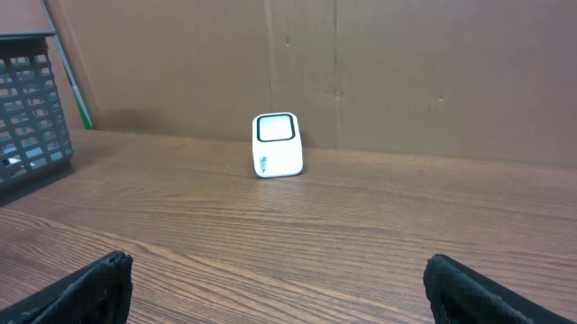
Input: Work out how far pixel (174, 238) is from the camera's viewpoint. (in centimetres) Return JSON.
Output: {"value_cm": 40.3}
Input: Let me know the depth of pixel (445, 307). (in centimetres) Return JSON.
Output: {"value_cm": 8.4}
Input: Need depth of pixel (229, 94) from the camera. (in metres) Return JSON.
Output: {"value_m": 0.701}
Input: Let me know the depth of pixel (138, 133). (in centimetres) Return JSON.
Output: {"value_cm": 90.1}
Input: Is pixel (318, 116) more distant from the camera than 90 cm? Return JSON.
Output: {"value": false}
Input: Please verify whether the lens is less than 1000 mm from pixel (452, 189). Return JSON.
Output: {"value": true}
